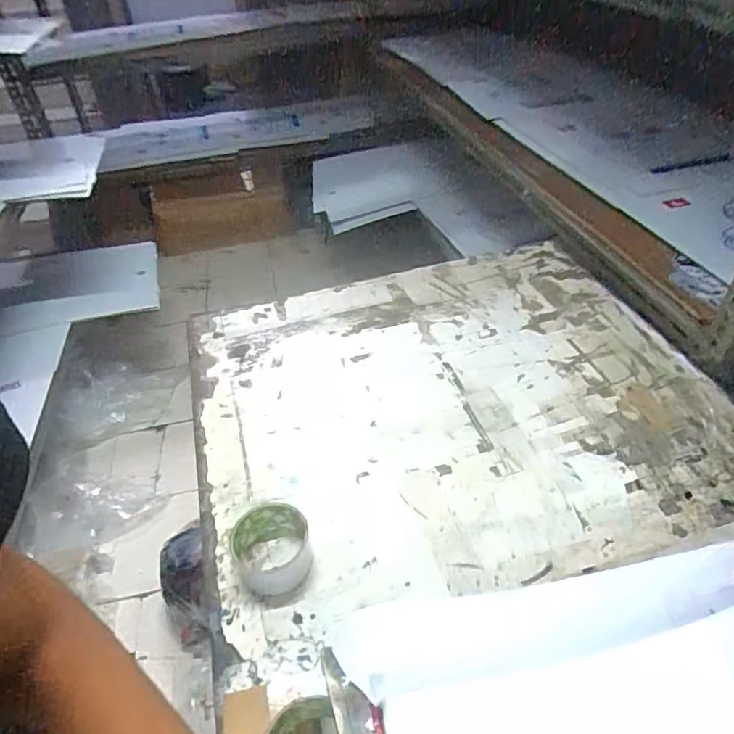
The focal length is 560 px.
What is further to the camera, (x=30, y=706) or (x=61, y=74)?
(x=61, y=74)

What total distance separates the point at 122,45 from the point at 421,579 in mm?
2007

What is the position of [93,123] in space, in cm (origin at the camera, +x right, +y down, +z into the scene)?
(-119.4, -106.4, 242.9)

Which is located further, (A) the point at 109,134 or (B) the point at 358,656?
(A) the point at 109,134

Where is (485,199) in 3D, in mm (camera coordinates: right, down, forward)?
(355, -501, 1664)

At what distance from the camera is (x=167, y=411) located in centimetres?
187.7

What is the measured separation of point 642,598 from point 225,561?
0.42m

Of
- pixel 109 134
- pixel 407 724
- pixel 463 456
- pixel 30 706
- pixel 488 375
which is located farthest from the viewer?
pixel 109 134

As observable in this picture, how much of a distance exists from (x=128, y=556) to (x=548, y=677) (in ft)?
4.35

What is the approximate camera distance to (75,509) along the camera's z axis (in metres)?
1.49

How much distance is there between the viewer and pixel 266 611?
22.60 inches

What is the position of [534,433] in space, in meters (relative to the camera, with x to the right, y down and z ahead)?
(0.218, 0.086, 0.723)

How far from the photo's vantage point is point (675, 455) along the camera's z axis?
2.222 ft

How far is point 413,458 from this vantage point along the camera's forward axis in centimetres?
71.1

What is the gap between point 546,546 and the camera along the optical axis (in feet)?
1.98

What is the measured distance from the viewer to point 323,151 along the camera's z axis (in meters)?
2.31

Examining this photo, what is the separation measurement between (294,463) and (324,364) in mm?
187

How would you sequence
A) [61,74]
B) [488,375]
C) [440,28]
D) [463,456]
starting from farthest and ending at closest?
[61,74], [440,28], [488,375], [463,456]

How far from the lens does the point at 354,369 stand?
0.85m

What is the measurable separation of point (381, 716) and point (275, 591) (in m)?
0.19

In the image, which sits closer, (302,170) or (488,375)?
(488,375)

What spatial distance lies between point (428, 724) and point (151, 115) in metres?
2.53

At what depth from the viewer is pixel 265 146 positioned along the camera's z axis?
2.33 metres
